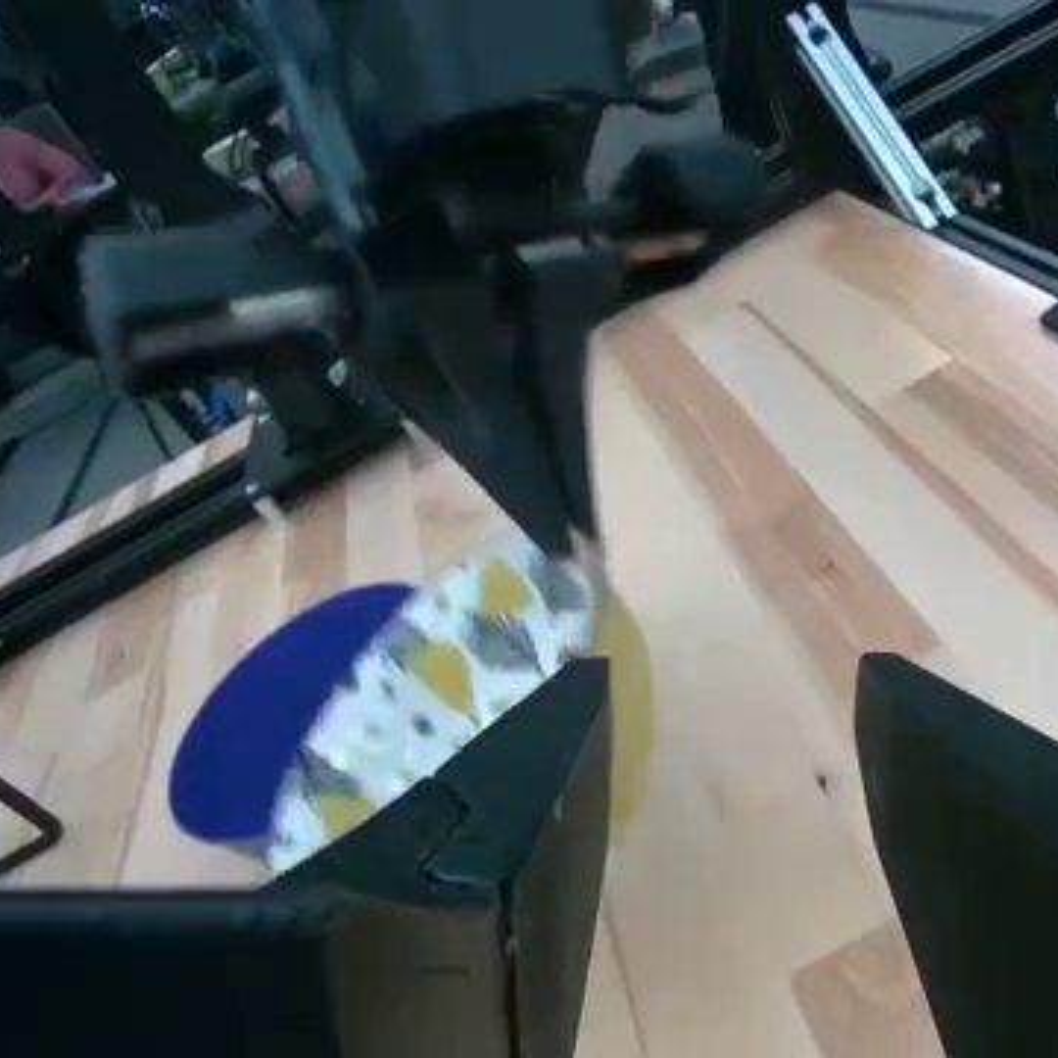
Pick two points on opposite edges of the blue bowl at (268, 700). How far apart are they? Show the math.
True size ≈ 10.8 cm
Edge pixels: (196, 835), (339, 595)
Size in the image = √((339 - 196)² + (835 - 595)²) = 279 px
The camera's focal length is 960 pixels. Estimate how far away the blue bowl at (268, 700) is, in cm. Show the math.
Depth = focal length · true size / size in the image = 960 · 10.8 / 279 = 37.2 cm
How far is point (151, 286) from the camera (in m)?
0.204
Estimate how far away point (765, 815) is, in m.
0.290
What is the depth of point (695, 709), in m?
0.335
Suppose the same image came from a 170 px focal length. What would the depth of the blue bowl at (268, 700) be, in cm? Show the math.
Depth = focal length · true size / size in the image = 170 · 10.8 / 279 = 6.6 cm
